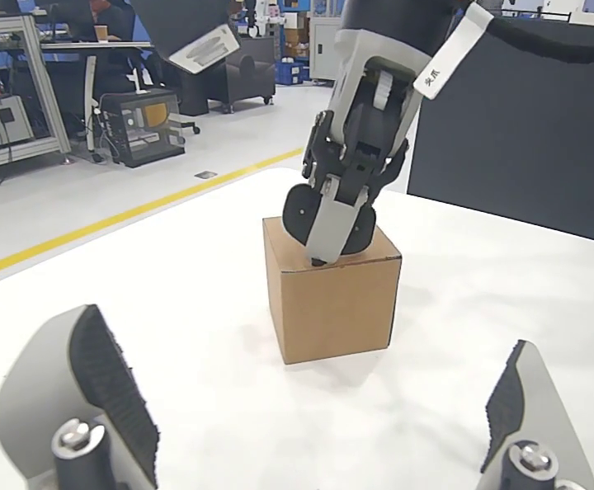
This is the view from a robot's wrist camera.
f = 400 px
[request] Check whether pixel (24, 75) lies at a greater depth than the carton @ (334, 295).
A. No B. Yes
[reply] B
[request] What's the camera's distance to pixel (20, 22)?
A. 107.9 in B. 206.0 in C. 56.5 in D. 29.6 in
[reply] A
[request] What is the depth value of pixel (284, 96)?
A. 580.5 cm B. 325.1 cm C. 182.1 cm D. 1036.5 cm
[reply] A
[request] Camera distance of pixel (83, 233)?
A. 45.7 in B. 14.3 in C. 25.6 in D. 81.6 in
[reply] D
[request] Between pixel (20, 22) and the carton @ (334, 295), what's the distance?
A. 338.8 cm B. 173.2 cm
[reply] A
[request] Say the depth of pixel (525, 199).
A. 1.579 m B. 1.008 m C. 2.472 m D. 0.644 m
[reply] B
